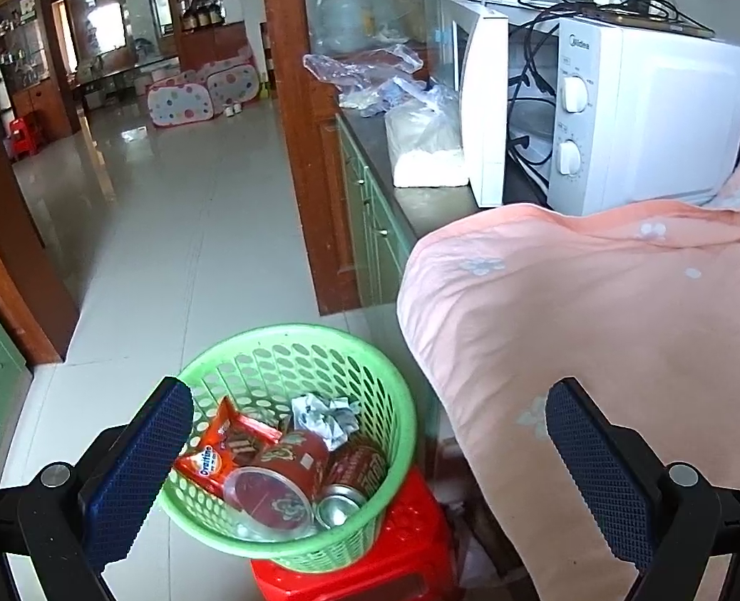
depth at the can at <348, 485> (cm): 45
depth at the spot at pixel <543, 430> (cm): 32
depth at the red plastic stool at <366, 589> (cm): 59
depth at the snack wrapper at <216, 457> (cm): 44
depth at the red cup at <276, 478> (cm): 40
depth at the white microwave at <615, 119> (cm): 40
